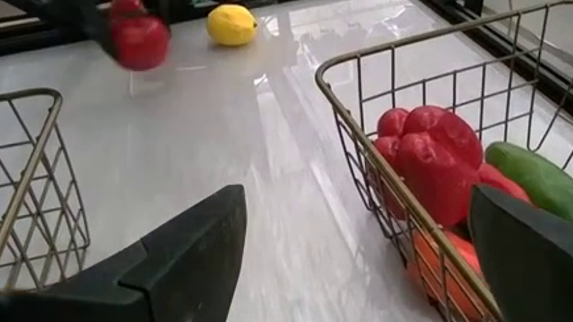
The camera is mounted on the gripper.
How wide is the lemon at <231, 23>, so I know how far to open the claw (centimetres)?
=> 6.3 centimetres
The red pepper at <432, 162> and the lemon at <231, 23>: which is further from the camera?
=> the lemon
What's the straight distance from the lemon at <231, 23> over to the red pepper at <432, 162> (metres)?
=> 0.382 metres
